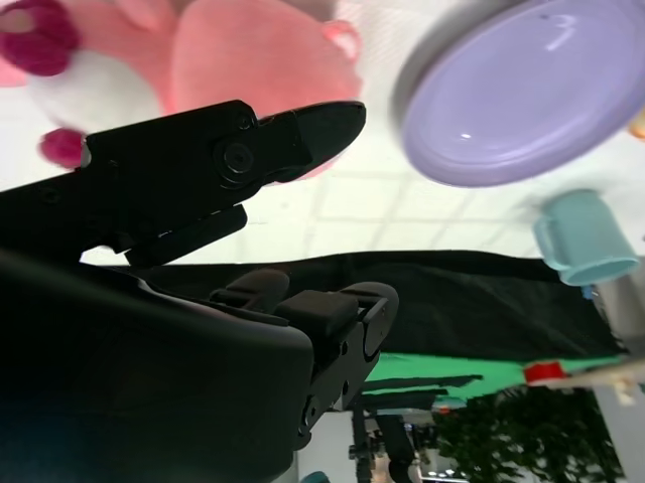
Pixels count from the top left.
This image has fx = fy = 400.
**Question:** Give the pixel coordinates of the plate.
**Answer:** (534, 85)

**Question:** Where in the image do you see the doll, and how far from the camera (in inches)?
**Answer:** (243, 60), 8 in

